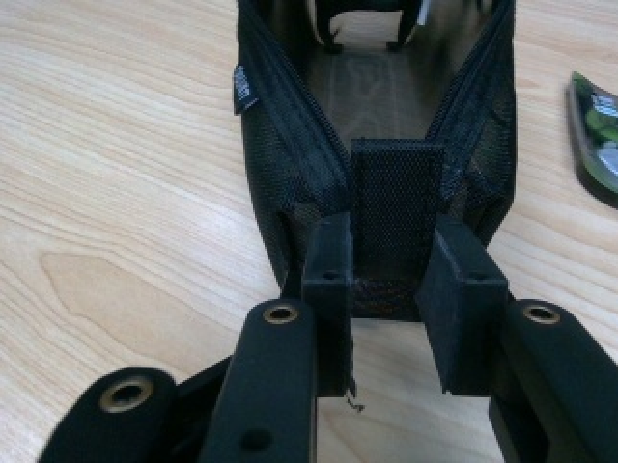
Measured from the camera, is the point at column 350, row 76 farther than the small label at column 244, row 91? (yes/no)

Yes.

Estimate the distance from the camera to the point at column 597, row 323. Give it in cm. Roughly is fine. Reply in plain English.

I'd estimate 14 cm.

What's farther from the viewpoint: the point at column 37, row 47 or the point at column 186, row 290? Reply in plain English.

Looks like the point at column 37, row 47.

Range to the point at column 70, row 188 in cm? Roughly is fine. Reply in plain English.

The point at column 70, row 188 sits about 20 cm away.

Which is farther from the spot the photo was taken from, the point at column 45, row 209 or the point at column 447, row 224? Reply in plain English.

the point at column 45, row 209

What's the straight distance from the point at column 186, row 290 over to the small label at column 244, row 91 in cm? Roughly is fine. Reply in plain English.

~8 cm

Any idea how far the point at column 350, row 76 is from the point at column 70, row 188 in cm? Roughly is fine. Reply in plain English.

Around 16 cm.

